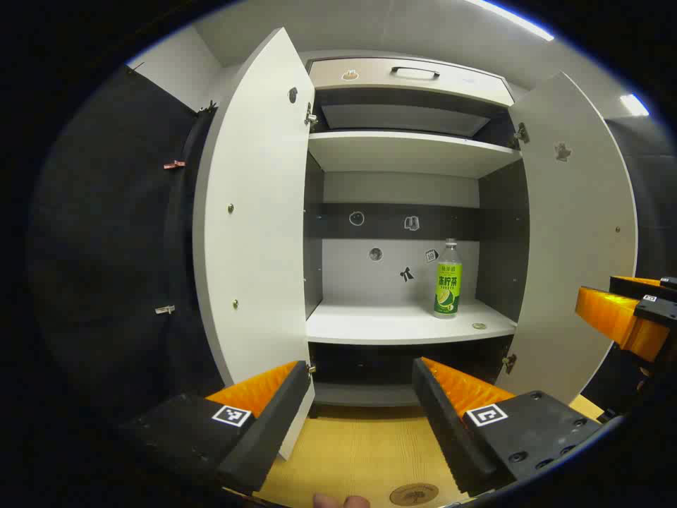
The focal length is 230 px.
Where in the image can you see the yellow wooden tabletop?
[362,451]

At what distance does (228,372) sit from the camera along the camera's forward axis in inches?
6.63

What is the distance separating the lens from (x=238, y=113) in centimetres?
16.9

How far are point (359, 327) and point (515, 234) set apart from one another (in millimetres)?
450

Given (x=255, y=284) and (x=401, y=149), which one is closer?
(x=255, y=284)

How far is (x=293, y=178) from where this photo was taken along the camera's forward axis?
35.5 cm

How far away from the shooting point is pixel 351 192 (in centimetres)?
67.1

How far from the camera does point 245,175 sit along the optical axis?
0.692 feet

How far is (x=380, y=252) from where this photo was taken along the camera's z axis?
67.0 cm

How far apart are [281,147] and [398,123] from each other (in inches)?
19.11

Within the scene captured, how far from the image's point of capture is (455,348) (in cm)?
62.3

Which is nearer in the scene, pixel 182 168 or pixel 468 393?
pixel 468 393

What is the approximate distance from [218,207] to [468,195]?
72.0 centimetres

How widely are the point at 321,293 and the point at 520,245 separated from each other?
56.8 centimetres

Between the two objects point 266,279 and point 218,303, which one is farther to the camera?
point 266,279

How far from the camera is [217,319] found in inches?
6.66

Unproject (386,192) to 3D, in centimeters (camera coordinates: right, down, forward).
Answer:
(14.4, -21.4, 66.1)

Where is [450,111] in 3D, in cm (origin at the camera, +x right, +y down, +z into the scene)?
(29.6, -45.7, 45.1)
